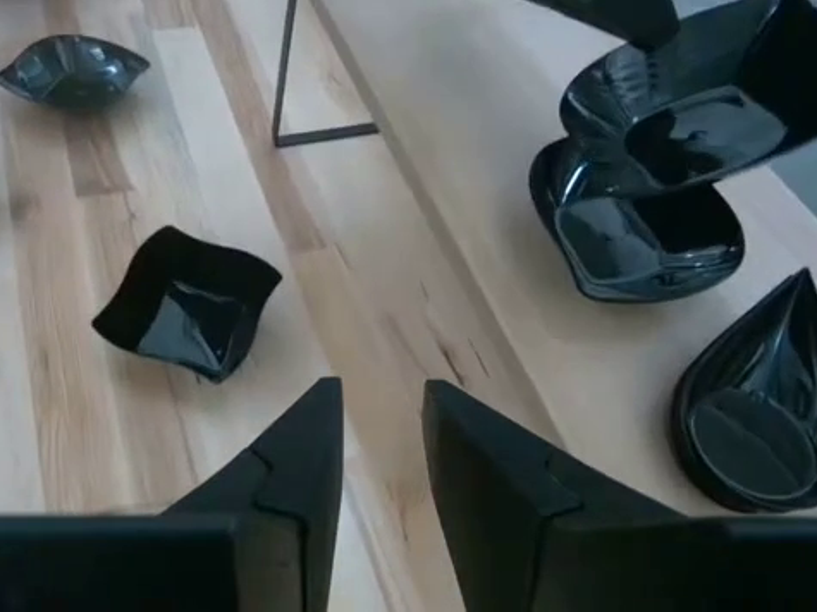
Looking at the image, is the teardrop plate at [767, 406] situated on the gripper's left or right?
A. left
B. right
B
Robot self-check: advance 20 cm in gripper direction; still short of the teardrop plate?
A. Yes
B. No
B
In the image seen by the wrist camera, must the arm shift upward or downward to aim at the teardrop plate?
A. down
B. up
A
